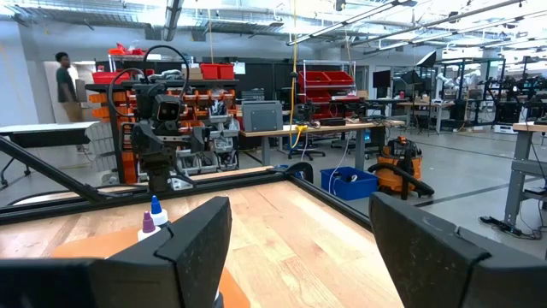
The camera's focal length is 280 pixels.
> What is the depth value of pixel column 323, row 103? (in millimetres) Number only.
3801
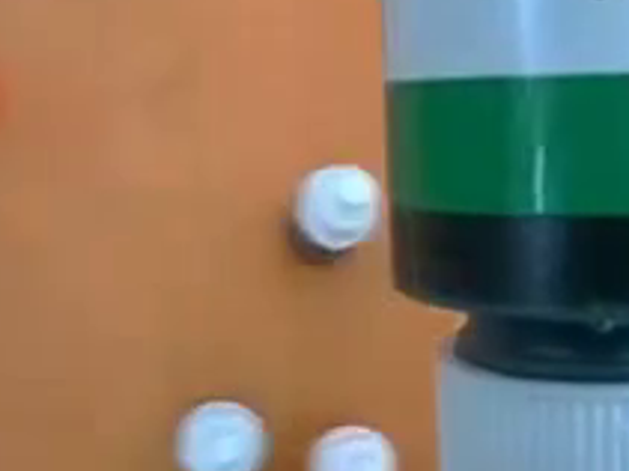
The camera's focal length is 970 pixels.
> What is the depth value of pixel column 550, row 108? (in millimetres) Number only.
75
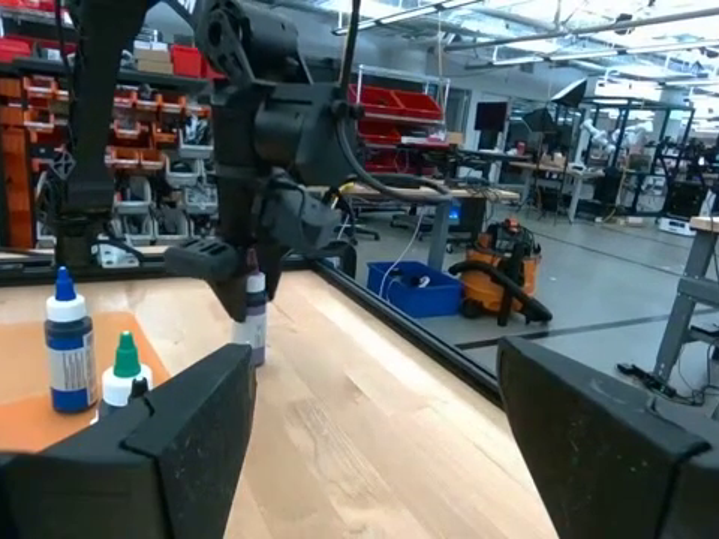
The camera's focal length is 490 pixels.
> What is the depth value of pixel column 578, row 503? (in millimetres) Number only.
80
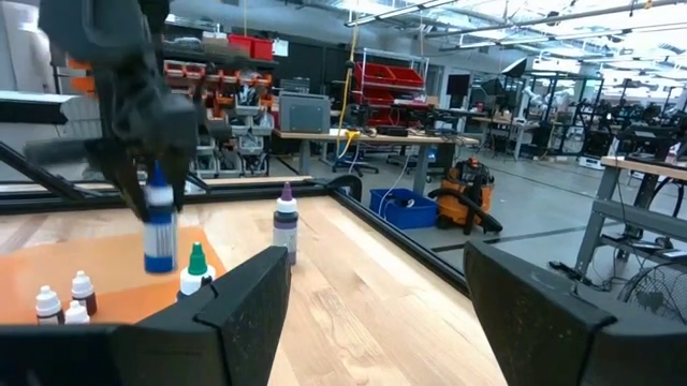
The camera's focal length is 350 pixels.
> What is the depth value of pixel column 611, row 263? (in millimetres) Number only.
2624
